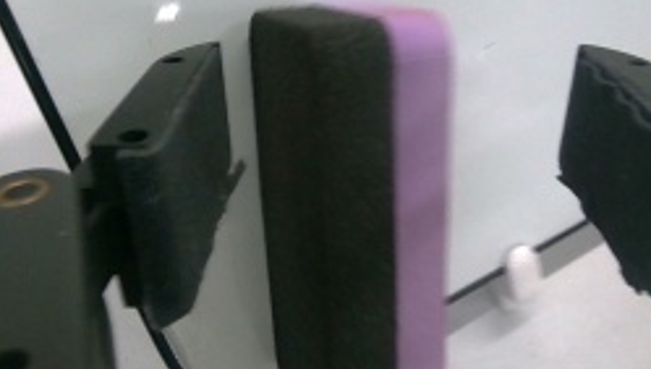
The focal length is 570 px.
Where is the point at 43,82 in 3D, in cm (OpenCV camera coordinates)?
(-6.2, -2.3, 12.8)

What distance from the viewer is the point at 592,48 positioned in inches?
3.94

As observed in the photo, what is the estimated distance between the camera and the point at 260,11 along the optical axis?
0.14m

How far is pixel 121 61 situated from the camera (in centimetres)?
13.1

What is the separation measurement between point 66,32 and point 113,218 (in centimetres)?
6.4

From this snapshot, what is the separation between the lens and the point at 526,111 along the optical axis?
0.18m

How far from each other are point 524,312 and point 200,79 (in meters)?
0.17

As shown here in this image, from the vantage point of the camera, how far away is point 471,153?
0.18 meters

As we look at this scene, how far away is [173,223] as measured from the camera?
0.273 feet

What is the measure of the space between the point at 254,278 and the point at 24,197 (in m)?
0.09

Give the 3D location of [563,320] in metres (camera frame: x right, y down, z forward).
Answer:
(0.093, 0.053, 0.221)

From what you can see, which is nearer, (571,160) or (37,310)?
(37,310)

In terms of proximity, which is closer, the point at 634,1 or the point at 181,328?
the point at 181,328

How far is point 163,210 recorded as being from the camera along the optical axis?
82mm

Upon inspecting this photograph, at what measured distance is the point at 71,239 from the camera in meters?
0.07

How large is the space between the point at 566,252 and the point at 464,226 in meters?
0.07
